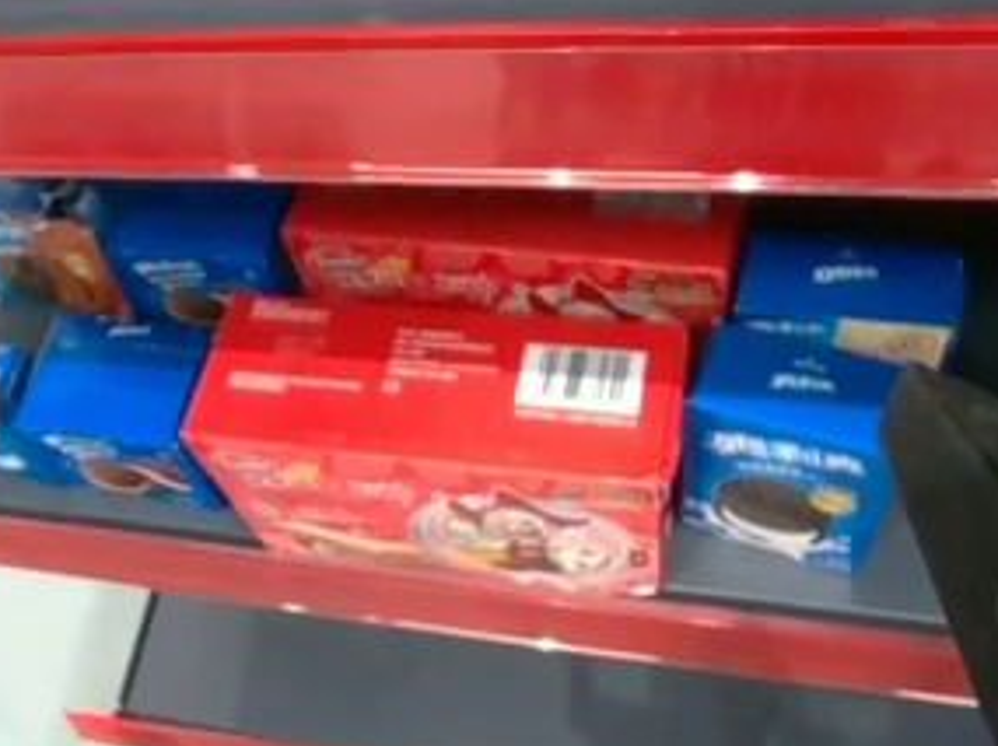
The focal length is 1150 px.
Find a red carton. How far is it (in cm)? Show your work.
Location: (421, 439)
Edge pixels: (186, 429), (675, 461)
Size in pixels = sqrt((675 - 186)^2 + (461 - 429)^2) = 490 px
True size ≈ 23.8 cm
Distance = focal length * true size / size in pixels = 1150 * 23.8 / 490 = 55.9 cm
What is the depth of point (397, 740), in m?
1.068
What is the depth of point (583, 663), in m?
1.050
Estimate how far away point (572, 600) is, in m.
0.647
